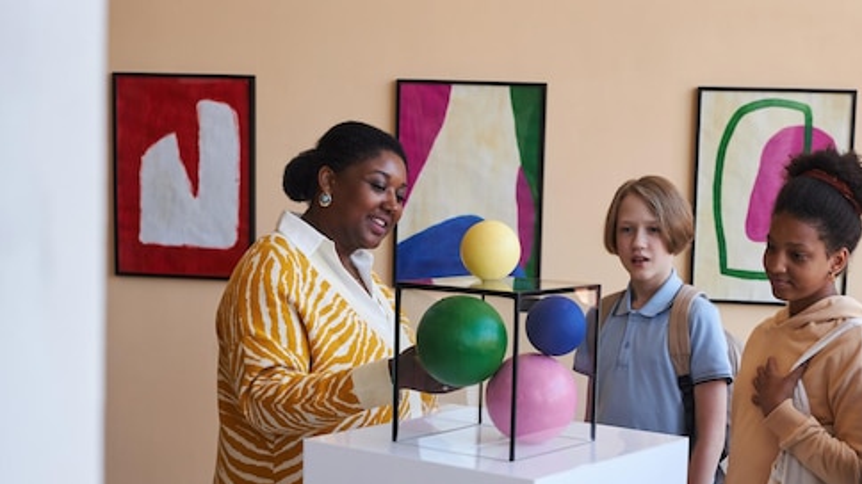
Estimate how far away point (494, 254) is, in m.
1.663
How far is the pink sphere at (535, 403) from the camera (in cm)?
162.9
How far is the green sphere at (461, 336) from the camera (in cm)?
156.3
